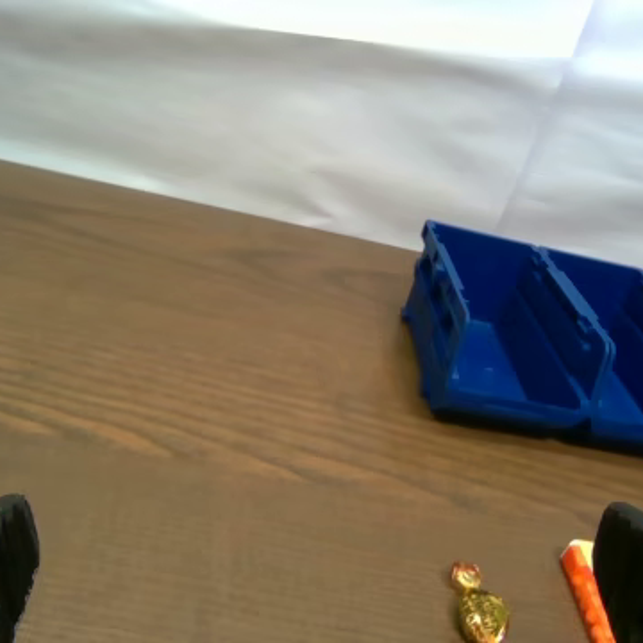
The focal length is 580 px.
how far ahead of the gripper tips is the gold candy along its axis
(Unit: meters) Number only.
0.115

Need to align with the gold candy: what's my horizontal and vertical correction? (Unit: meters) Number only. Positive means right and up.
[0.074, -0.165]

